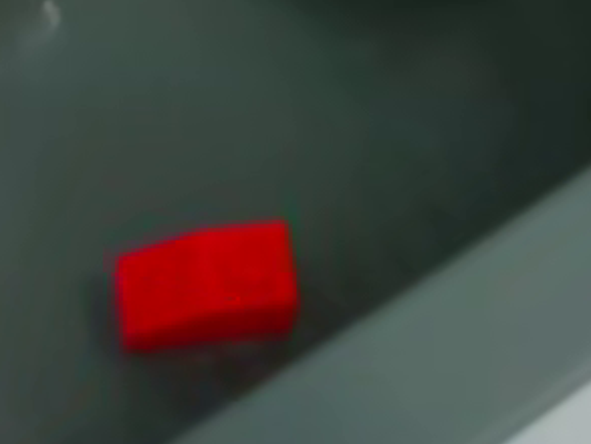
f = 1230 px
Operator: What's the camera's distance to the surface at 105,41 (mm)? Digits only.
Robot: 252
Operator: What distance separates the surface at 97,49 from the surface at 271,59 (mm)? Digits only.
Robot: 36
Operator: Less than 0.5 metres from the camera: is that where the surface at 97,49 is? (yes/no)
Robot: Yes
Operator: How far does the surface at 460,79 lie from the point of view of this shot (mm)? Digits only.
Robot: 256
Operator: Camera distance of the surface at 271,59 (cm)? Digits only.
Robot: 25.4
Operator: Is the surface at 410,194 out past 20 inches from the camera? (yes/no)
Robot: No
